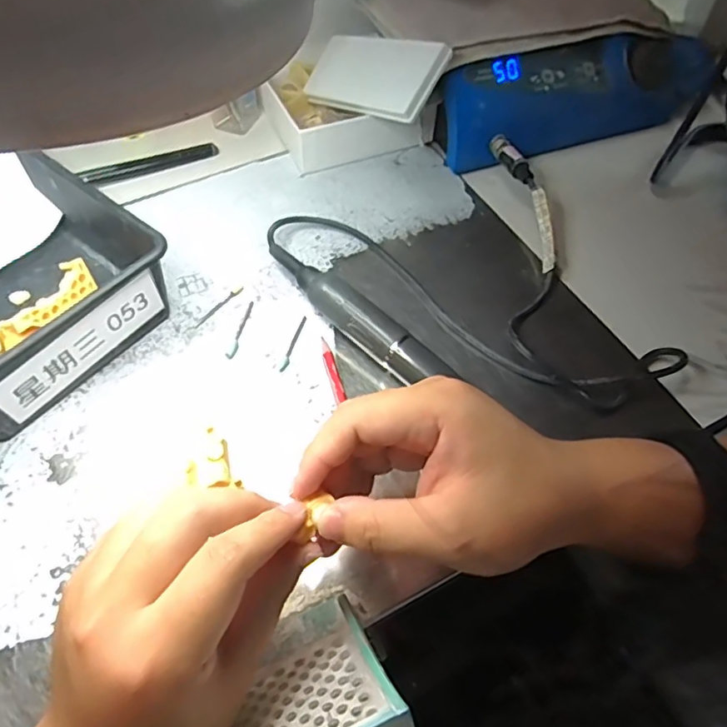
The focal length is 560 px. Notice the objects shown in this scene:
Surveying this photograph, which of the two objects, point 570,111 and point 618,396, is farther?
point 570,111

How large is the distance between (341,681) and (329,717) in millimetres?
19

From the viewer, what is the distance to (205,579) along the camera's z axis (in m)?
0.194

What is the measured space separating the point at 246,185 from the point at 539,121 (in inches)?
9.97

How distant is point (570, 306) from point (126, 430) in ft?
1.028

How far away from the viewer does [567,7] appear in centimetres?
48.3

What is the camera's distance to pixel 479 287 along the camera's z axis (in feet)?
1.371

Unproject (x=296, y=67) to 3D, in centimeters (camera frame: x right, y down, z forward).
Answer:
(-6.2, -27.5, 52.5)

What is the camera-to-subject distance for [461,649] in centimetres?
47.6

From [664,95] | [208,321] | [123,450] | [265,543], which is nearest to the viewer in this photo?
[265,543]

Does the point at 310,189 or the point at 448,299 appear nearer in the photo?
the point at 448,299

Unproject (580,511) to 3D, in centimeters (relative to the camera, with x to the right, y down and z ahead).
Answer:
(9.1, 6.3, 24.0)

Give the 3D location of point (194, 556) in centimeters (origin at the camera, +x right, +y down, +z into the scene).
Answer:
(-6.1, 7.0, 20.0)

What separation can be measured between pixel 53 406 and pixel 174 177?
229mm

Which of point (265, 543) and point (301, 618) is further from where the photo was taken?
point (301, 618)

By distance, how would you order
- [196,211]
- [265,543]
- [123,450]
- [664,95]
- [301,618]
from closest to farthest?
1. [265,543]
2. [301,618]
3. [123,450]
4. [196,211]
5. [664,95]

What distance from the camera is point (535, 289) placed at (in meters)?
0.415

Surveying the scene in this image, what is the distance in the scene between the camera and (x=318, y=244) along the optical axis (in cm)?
43.4

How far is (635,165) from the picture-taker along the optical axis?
1.674 feet

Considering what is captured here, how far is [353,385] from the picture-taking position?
0.367 m

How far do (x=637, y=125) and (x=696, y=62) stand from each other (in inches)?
3.40

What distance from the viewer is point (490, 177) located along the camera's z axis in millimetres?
484

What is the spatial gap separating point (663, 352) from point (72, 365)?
0.387 m
